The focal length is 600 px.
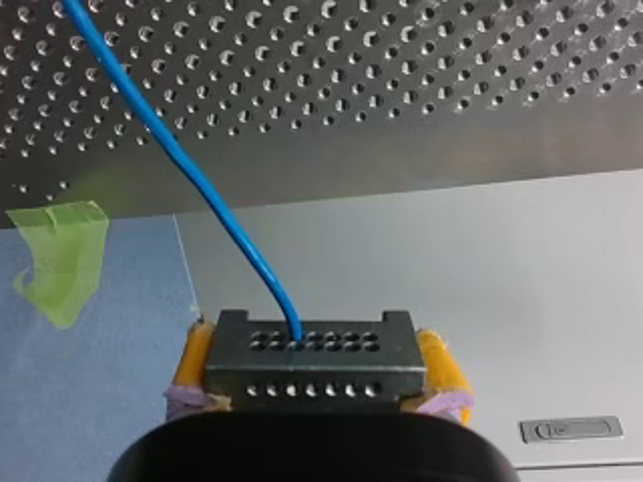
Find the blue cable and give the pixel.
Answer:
(183, 163)

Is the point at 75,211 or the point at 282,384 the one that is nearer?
the point at 282,384

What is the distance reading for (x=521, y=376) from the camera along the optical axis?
751mm

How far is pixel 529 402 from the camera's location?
755 mm

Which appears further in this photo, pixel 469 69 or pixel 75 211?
pixel 75 211

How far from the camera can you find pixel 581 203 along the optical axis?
0.644m

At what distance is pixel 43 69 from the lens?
35.0cm

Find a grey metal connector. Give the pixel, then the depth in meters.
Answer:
(308,360), 0.112 meters

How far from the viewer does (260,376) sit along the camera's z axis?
0.361 ft

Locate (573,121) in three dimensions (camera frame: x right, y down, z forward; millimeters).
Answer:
(152, -72, 373)

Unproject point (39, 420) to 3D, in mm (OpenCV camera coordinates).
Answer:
(-314, 200, 663)

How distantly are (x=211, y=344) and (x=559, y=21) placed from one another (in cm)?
28.8

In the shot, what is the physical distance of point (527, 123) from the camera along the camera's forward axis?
375mm

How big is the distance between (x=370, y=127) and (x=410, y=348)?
27.7cm

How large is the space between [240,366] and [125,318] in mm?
567

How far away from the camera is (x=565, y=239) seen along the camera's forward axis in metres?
0.660

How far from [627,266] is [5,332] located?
0.663 meters

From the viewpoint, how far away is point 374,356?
115mm
